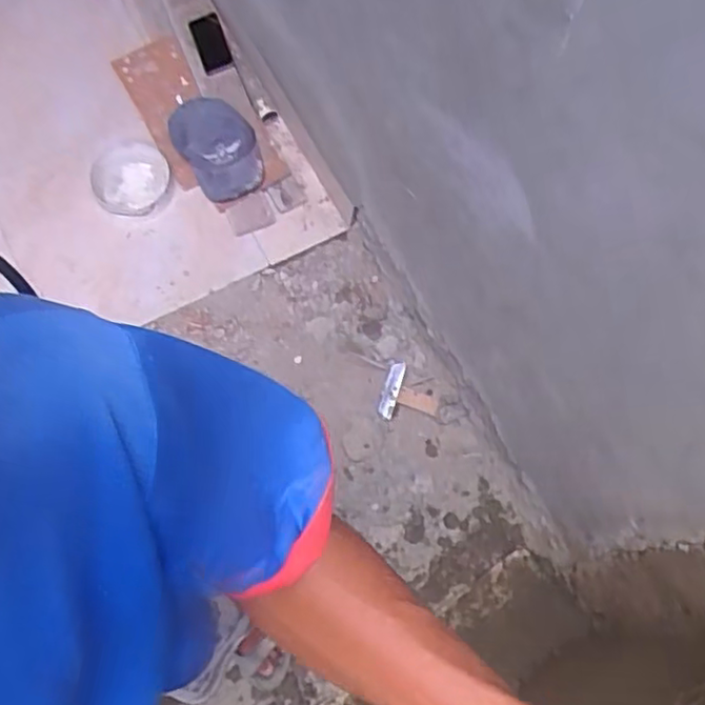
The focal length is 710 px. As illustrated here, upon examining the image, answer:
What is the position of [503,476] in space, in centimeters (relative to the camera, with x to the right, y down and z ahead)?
(30.1, 24.6, 140.5)

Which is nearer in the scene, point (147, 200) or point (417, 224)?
point (417, 224)

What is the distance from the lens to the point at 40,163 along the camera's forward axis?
1.564 m

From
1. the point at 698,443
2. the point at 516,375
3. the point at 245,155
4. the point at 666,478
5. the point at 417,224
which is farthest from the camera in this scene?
the point at 245,155

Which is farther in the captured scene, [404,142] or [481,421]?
[481,421]

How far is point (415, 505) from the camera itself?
1392mm

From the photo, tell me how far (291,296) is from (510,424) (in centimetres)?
57.5

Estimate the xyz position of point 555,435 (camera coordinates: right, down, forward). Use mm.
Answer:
(309, 126, 1076)

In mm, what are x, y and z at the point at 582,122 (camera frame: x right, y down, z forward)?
(247, -247, 759)

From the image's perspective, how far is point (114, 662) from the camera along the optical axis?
327 mm

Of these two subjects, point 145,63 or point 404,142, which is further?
point 145,63

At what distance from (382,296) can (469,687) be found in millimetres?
1197

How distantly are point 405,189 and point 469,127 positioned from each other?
1.014ft

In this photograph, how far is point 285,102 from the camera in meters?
1.650

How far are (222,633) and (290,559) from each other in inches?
15.32

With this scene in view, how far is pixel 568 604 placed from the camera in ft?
4.233

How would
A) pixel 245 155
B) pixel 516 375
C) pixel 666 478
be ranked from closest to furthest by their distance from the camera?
pixel 666 478 → pixel 516 375 → pixel 245 155

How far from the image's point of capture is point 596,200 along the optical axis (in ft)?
2.585

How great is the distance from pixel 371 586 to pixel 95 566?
0.210 meters

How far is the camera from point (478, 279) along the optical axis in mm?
1158

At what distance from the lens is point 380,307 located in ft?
5.049

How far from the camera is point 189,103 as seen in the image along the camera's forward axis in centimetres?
157.7

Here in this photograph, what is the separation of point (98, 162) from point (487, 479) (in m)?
1.089
